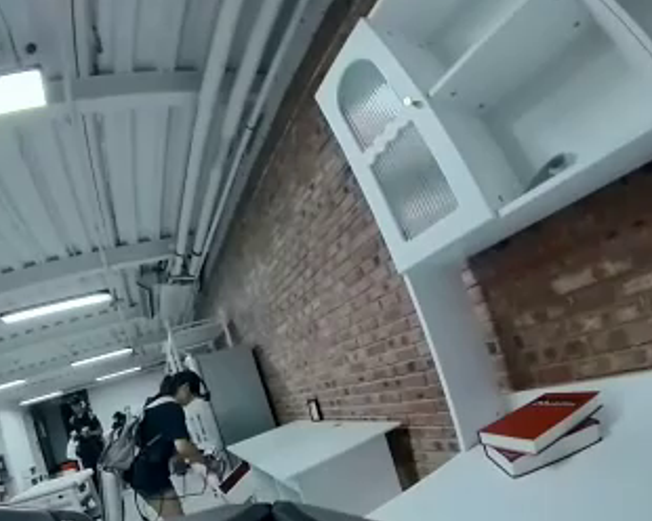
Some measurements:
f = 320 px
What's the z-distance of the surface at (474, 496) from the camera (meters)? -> 0.486 meters.
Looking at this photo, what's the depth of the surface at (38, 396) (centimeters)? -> 345.5 centimeters.
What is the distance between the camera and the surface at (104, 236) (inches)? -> 102.2 inches.
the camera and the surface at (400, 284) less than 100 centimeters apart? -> No.
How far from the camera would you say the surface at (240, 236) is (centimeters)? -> 252.0 centimeters.
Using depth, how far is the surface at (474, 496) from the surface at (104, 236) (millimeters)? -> 3247 millimeters.
